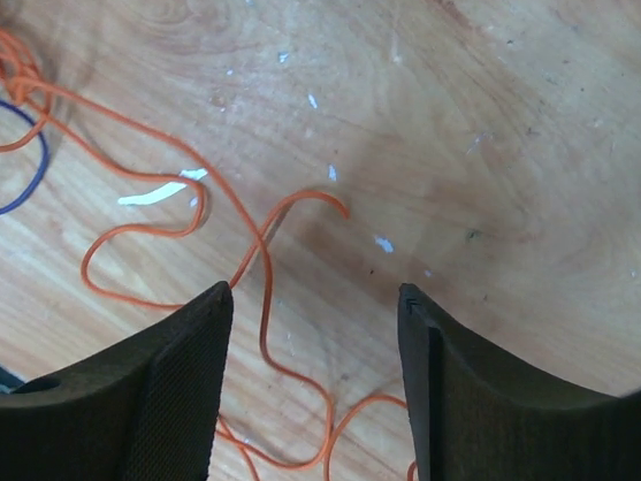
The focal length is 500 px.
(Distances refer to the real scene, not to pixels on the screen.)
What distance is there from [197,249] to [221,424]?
0.228 ft

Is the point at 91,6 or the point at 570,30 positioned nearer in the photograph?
the point at 570,30

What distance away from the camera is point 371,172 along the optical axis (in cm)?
14.1

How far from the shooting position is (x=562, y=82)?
12.1 centimetres

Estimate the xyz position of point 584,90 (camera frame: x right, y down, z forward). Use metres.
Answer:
(0.066, -0.038, 0.121)

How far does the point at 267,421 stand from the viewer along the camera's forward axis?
0.184 m

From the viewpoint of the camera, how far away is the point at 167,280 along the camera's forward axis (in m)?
0.170

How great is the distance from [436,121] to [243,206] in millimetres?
63

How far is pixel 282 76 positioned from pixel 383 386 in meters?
0.104

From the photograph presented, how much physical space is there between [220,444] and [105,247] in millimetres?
87

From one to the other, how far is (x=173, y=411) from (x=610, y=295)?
12.1cm

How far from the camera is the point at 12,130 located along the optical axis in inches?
6.35

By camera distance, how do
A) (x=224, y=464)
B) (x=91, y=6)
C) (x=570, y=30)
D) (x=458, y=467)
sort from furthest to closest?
(x=224, y=464) > (x=91, y=6) > (x=570, y=30) > (x=458, y=467)

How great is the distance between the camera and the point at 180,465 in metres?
0.100

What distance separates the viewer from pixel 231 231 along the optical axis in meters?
0.157

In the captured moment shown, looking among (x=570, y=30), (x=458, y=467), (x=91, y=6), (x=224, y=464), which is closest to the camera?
(x=458, y=467)

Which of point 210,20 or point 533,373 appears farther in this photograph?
point 210,20

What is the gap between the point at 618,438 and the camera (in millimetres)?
41

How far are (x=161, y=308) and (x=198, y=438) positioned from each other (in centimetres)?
7.0

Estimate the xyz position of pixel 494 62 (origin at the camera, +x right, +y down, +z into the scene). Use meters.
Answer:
(0.044, -0.045, 0.123)

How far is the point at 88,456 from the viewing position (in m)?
0.063

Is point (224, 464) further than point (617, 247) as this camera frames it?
Yes

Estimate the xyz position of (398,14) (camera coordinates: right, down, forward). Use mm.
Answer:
(20, -58, 124)
